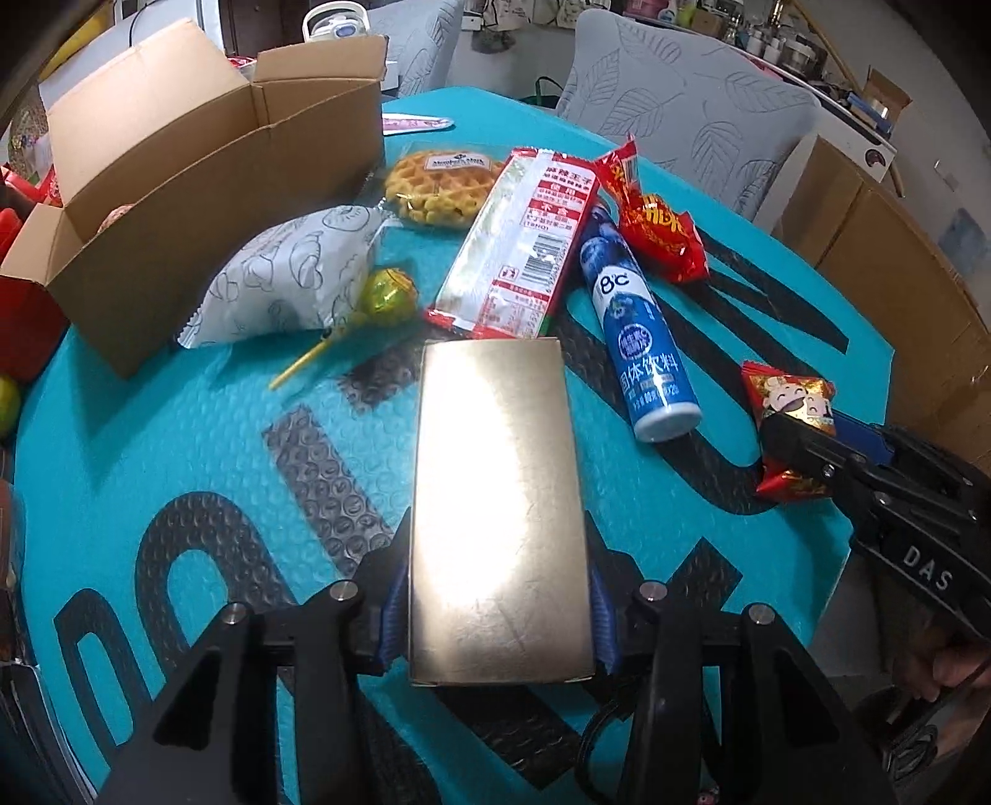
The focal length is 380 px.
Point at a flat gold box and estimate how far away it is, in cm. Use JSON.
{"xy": [497, 496], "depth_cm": 9.3}
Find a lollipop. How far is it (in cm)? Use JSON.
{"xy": [387, 298], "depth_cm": 16.2}
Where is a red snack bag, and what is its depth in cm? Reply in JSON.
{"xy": [656, 222], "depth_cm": 18.2}
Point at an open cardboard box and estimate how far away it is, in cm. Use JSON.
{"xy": [217, 204], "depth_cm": 14.0}
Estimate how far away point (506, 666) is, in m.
0.071
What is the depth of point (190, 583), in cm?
10.9
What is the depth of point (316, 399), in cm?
15.3
